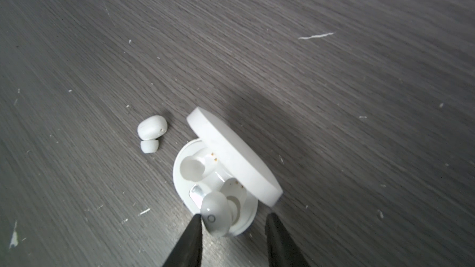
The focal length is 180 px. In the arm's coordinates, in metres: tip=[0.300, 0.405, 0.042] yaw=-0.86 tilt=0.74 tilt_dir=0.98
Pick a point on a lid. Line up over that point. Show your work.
Lid: pixel (231, 153)
Where the gripper would land: (233, 223)
Offset right in the image ≈ 0.006 m
Offset up in the image ≈ 0.032 m
Image right, in the arm's axes = (cos(yaw), sin(yaw)) = (cos(-0.86), sin(-0.86)) = (0.652, -0.758)
Image up, in the arm's axes = (-sin(yaw), cos(yaw)) = (0.758, 0.652)
Move = offset right · image right + offset up · image up = 0.006 · (0.652, -0.758) + 0.032 · (0.758, 0.652) = (0.028, 0.016) m
Goal = tip + move = (0.300, 0.405) + (0.028, 0.016) = (0.328, 0.421) m
Distance to move = √(0.028² + 0.016²) = 0.032 m
Already lined up (within 0.02 m)? 0.032 ≥ 0.02, so no
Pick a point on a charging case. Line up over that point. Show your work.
Charging case: pixel (182, 179)
Where the gripper would land: (233, 223)
Offset right in the image ≈ -0.035 m
Offset up in the image ≈ 0.019 m
Image right, in the arm's axes = (cos(yaw), sin(yaw)) = (cos(-0.86), sin(-0.86)) = (0.652, -0.758)
Image up, in the arm's axes = (-sin(yaw), cos(yaw)) = (0.758, 0.652)
Move = offset right · image right + offset up · image up = -0.035 · (0.652, -0.758) + 0.019 · (0.758, 0.652) = (-0.008, 0.039) m
Goal = tip + move = (0.300, 0.405) + (-0.008, 0.039) = (0.292, 0.444) m
Distance to move = √((-0.008)² + 0.039²) = 0.040 m
Already lined up (within 0.02 m)? 0.040 ≥ 0.02, so no
